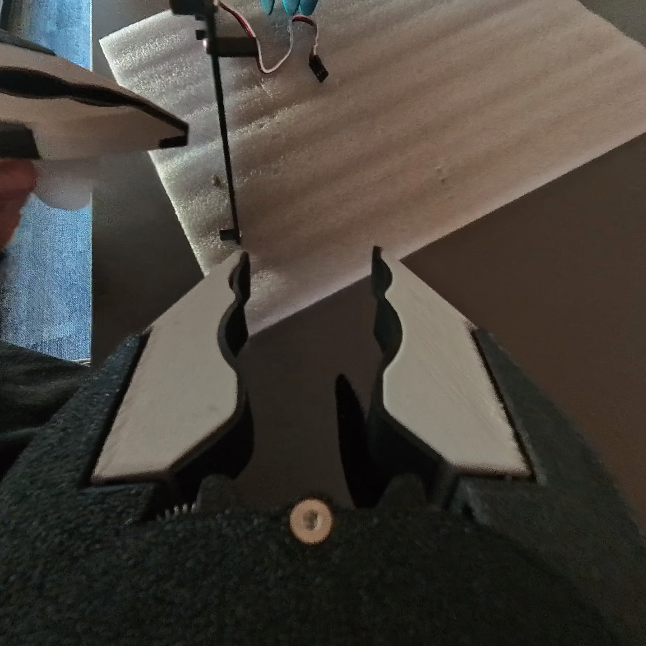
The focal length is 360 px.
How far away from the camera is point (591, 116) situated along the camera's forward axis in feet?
0.697

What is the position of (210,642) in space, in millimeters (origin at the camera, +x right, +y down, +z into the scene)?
(-13, 35, 45)

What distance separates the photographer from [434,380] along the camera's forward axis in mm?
80

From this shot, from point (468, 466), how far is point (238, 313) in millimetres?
68

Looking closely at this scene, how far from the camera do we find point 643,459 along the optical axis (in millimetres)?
161

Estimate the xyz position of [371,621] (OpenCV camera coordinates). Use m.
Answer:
(0.005, 0.034, 0.046)

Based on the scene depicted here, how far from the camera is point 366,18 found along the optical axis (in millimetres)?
248

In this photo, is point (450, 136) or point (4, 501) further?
point (450, 136)

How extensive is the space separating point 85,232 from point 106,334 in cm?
168.5

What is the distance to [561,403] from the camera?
0.170m

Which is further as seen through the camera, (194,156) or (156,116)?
(194,156)

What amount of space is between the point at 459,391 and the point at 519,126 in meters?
0.212

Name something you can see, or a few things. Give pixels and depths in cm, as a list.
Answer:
- table (585, 278): 18.5 cm
- edge-on black plate (221, 99): 17.2 cm
- foam sheet (422, 118): 21.9 cm

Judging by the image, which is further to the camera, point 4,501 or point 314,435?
point 314,435

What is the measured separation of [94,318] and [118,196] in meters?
0.082

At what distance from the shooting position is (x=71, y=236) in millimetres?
1536

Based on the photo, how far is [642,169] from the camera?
0.201m

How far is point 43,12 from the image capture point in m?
2.047
